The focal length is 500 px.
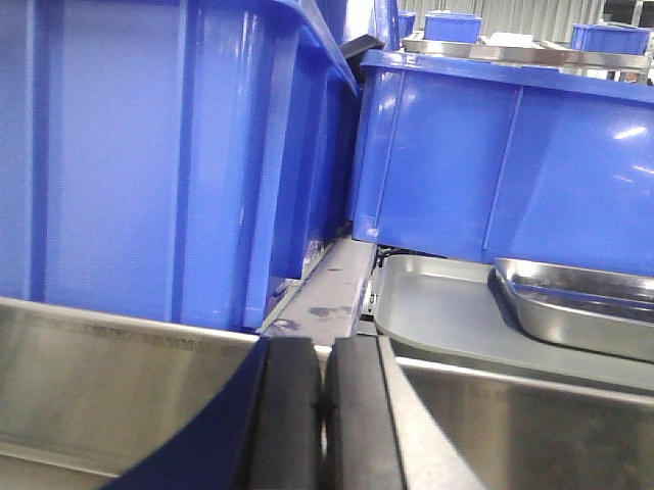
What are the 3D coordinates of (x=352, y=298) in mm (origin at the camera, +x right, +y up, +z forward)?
(21, -42, 285)

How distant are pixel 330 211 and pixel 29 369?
287mm

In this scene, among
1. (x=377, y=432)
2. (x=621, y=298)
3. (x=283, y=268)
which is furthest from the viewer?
(x=621, y=298)

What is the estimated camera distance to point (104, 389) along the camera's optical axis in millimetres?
220

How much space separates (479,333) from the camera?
1.110 ft

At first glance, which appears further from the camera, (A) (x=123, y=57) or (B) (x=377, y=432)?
(A) (x=123, y=57)

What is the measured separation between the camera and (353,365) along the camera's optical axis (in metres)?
0.10

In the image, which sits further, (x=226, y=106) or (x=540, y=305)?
(x=540, y=305)

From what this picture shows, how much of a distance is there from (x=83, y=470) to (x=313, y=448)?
0.662 feet

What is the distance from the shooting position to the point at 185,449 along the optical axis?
0.234 feet

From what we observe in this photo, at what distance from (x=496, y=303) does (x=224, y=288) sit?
25.3cm

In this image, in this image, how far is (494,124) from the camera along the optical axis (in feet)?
1.45

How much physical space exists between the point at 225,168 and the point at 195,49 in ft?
0.17

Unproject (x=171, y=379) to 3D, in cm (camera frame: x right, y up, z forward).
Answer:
(-6.1, -6.7, 21.7)

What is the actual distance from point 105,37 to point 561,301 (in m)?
0.39

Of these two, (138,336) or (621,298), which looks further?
(621,298)

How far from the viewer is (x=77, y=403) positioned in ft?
0.73

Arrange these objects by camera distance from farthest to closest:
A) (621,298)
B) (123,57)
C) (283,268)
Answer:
(621,298) → (283,268) → (123,57)

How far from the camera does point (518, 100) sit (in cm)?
43.2

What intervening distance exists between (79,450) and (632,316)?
0.41 meters

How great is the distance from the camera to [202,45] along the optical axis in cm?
21.1

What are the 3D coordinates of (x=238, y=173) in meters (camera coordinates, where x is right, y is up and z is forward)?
(-0.033, 0.022, 0.220)

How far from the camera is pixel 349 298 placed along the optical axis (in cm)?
28.5
